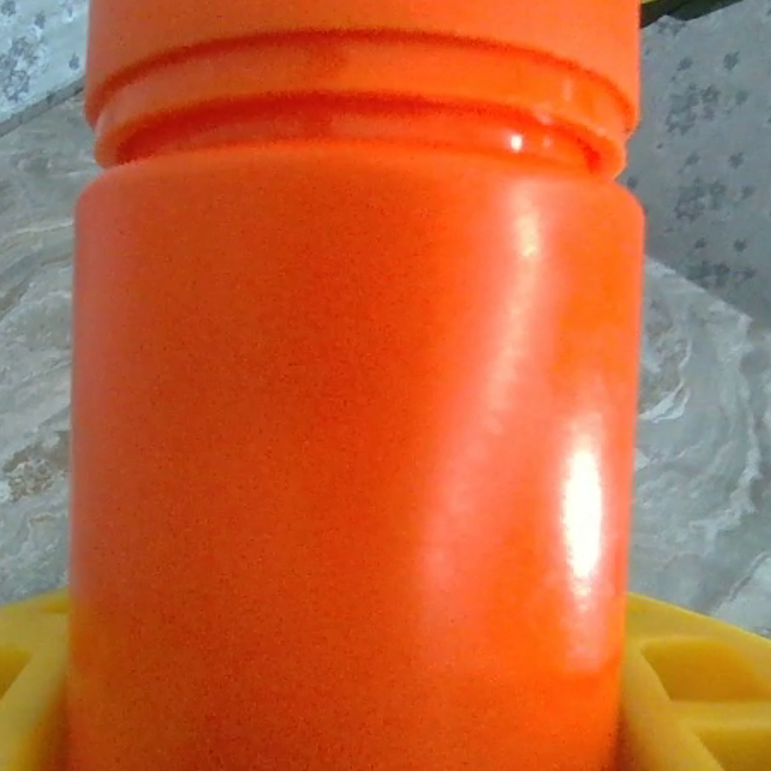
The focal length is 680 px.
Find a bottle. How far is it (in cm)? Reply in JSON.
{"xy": [347, 394], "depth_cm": 4.7}
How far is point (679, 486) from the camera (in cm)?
46.8
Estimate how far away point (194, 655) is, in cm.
5.1
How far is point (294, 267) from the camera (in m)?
0.047
